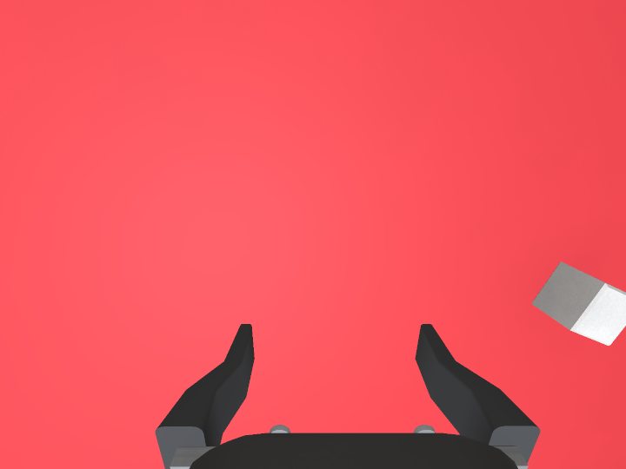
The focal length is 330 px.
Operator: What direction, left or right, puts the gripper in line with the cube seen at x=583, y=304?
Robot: Right.
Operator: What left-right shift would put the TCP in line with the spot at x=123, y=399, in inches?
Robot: Left: 4.7 inches.
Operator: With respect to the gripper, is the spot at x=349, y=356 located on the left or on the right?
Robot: Right.
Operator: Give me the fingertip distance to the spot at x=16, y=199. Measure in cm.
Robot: About 15.6 centimeters.
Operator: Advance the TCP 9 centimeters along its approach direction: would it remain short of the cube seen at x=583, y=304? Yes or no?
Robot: No.
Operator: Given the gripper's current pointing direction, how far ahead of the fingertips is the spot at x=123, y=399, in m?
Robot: About 0.037 meters.
